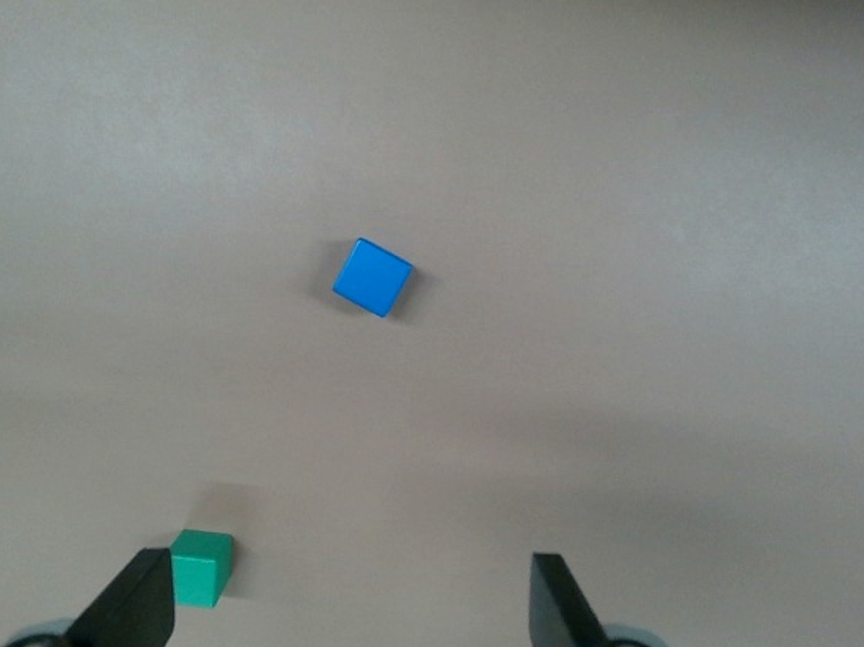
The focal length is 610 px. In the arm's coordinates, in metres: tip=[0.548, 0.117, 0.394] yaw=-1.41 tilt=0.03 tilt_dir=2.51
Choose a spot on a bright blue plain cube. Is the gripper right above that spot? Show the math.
Bright blue plain cube: pixel (371, 280)
Where the gripper would land: (390, 352)
Offset right in the picture ~ -0.014 m
Offset up in the picture ~ 0.068 m
Picture right, in the arm's axes = (cos(yaw), sin(yaw)) = (cos(-1.41), sin(-1.41)) = (0.160, -0.987)
Picture up, in the arm's axes = (-sin(yaw), cos(yaw)) = (0.987, 0.160)
Move = offset right * picture right + offset up * picture up = -0.014 * (0.160, -0.987) + 0.068 * (0.987, 0.160) = (0.065, 0.025) m
New position = tip + move = (0.548, 0.117) + (0.065, 0.025) = (0.613, 0.142) m
Distance to move = sqrt(0.065**2 + 0.025**2) = 0.070 m
Lined up (within 0.02 m)? 0.070 >= 0.02, so no
